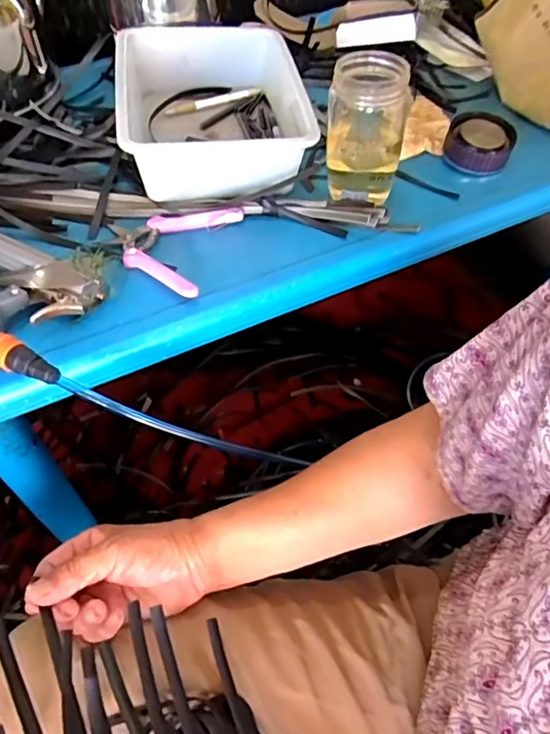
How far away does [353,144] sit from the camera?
544mm

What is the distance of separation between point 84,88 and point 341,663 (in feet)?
2.66

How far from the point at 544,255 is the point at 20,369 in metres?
1.11

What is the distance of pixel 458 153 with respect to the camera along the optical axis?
24.63 inches

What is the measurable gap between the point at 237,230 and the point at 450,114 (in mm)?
367

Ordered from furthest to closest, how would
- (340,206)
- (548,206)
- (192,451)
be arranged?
(192,451) → (548,206) → (340,206)

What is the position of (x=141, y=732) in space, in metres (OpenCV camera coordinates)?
(-0.082, 0.224, 0.332)

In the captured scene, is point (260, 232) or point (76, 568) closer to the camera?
point (76, 568)

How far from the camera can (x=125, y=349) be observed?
18.87 inches

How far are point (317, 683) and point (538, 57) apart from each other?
2.564 ft

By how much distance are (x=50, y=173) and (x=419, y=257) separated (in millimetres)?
428

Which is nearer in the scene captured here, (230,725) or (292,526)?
(230,725)

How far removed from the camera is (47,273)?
49.3 centimetres

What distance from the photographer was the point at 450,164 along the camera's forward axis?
25.51 inches

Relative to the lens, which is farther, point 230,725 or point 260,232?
point 260,232

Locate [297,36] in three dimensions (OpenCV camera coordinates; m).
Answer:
(0.035, -0.522, 0.855)

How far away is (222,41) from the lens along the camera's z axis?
708mm

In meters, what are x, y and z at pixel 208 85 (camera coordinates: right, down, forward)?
(-0.091, -0.386, 0.742)

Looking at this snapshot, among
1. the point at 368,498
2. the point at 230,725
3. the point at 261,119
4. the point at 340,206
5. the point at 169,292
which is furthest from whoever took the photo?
the point at 261,119

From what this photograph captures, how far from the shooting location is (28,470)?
0.63m

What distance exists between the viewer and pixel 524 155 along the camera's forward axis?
2.119ft

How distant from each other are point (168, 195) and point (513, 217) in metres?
0.39

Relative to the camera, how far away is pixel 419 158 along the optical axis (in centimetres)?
66.6
